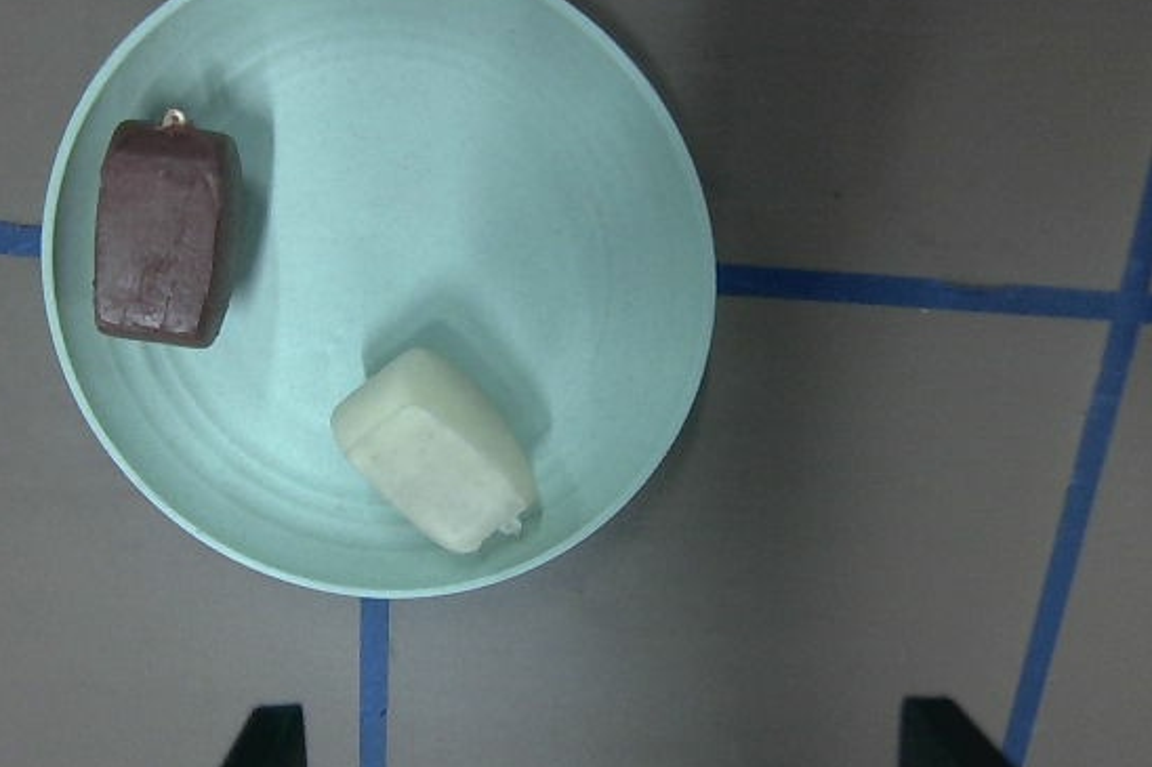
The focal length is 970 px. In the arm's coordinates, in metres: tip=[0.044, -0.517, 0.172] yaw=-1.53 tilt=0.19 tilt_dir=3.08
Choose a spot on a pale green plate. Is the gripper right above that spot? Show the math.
Pale green plate: pixel (469, 181)
Where the gripper would land: (567, 405)
Gap right in the picture ≈ -0.030 m
Gap up in the picture ≈ 0.073 m
Picture right, in the arm's axes = (cos(yaw), sin(yaw)) = (cos(-1.53), sin(-1.53)) = (0.041, -0.999)
Picture up, in the arm's axes = (-sin(yaw), cos(yaw)) = (0.999, 0.041)
Move = gap right · picture right + gap up · picture up = -0.030 · (0.041, -0.999) + 0.073 · (0.999, 0.041) = (0.072, 0.033) m
New position = tip + move = (0.044, -0.517) + (0.072, 0.033) = (0.116, -0.484) m
Distance to move = √(0.072² + 0.033²) = 0.079 m
Lined up (within 0.02 m)? 0.079 ≥ 0.02, so no
